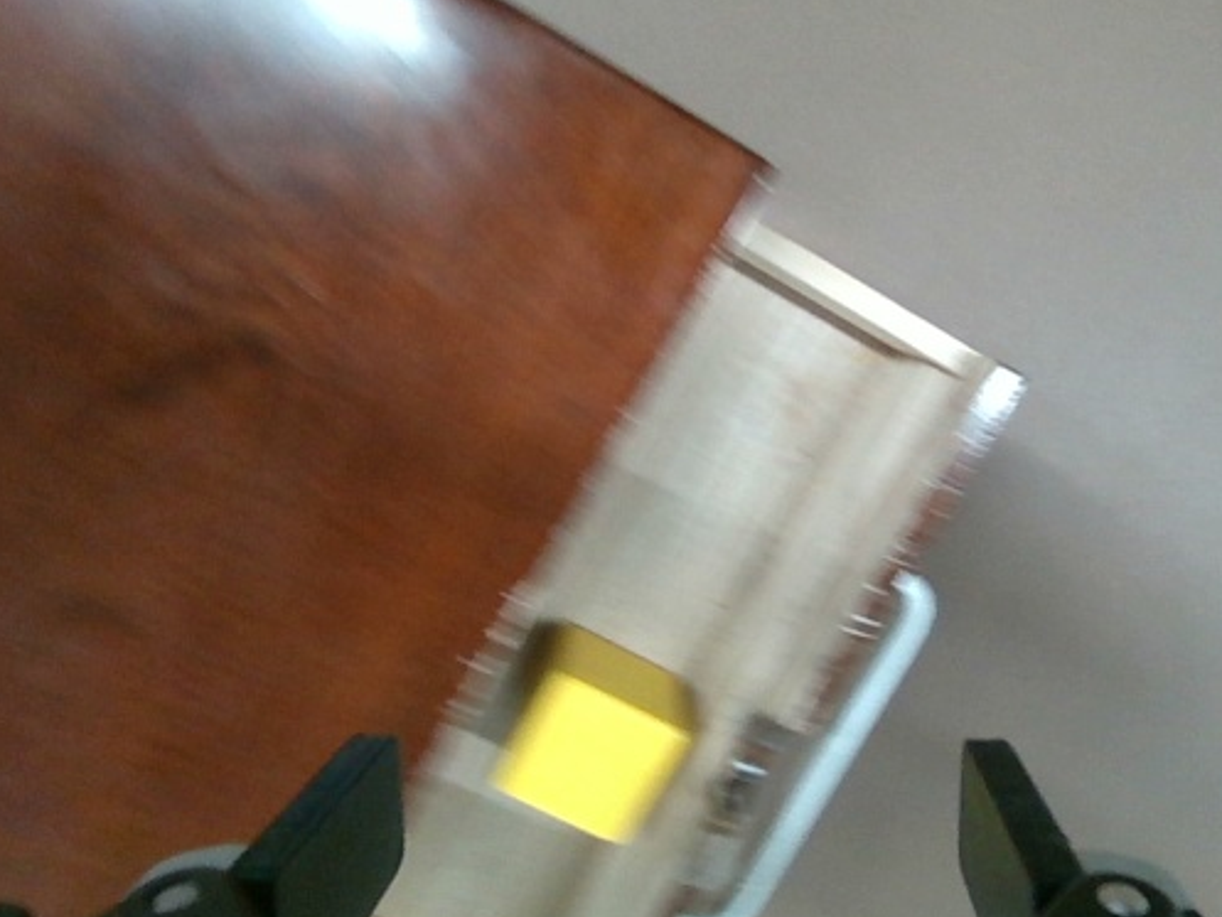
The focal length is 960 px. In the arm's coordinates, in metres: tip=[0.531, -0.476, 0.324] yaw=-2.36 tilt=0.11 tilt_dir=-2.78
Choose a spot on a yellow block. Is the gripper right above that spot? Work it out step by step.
Yellow block: pixel (598, 743)
Going straight down, the gripper lands at: (655, 466)
Error right in the image ≈ -0.024 m
Error up in the image ≈ -0.069 m
Image right, in the arm's axes = (cos(yaw), sin(yaw)) = (cos(-2.36), sin(-2.36)) = (-0.710, -0.704)
Image up, in the arm's axes = (-sin(yaw), cos(yaw)) = (0.704, -0.710)
Move = error right · image right + error up · image up = -0.024 · (-0.710, -0.704) + (-0.069) · (0.704, -0.710) = (-0.032, 0.066) m
Goal = tip + move = (0.531, -0.476) + (-0.032, 0.066) = (0.499, -0.410) m
Length of the move = √((-0.032)² + 0.066²) = 0.073 m
Lined up (within 0.02 m)? 0.073 ≥ 0.02, so no
